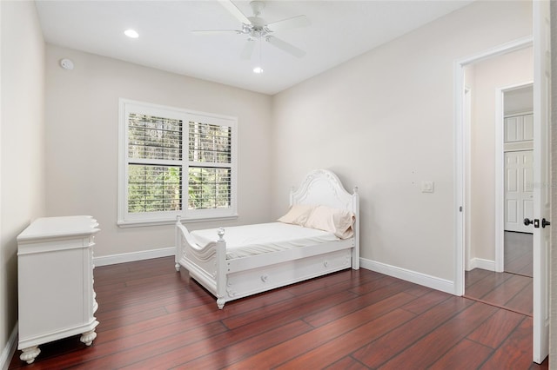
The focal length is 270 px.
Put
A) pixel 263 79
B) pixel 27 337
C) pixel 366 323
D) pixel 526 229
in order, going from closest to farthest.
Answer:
pixel 27 337
pixel 366 323
pixel 263 79
pixel 526 229

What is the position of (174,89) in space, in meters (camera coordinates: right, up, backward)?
(-1.68, 1.55, -4.38)

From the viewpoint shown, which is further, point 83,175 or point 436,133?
point 83,175

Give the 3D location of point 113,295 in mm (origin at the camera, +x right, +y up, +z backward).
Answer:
(-1715, -1154, -2826)

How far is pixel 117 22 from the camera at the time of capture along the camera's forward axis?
3.00 m

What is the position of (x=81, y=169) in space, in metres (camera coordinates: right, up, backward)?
(-2.67, 0.21, -3.68)

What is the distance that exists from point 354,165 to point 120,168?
11.1 ft

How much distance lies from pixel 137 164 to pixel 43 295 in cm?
258

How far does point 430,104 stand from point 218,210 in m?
3.57

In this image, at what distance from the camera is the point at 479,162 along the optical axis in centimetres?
367

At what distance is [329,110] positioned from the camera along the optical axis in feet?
13.9

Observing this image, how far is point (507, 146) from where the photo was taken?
6.34m

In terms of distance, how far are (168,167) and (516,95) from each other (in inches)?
254

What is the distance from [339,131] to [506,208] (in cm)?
521

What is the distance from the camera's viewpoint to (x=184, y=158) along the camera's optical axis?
4.46 meters

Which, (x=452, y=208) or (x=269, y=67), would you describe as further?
(x=269, y=67)

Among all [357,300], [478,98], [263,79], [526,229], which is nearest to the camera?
[357,300]

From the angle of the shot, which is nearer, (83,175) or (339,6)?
(339,6)

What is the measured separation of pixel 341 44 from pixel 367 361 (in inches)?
135

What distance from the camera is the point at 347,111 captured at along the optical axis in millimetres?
3951

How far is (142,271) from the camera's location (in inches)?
141

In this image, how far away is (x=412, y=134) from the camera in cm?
319

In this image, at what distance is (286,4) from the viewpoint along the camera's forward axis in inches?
107
